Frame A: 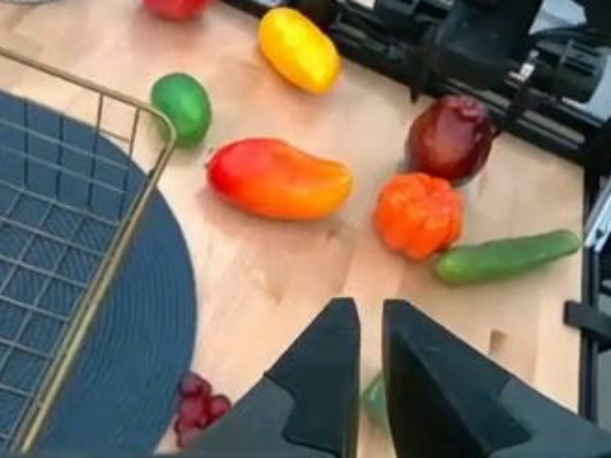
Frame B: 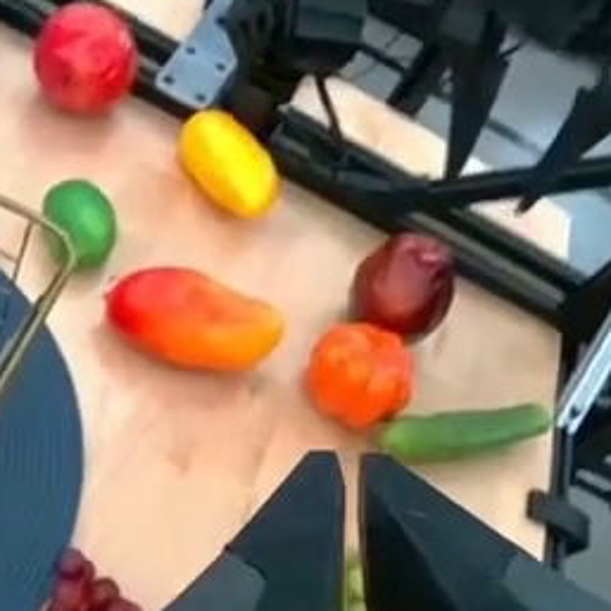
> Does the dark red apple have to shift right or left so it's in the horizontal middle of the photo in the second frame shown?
left
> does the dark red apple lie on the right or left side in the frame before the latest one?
right
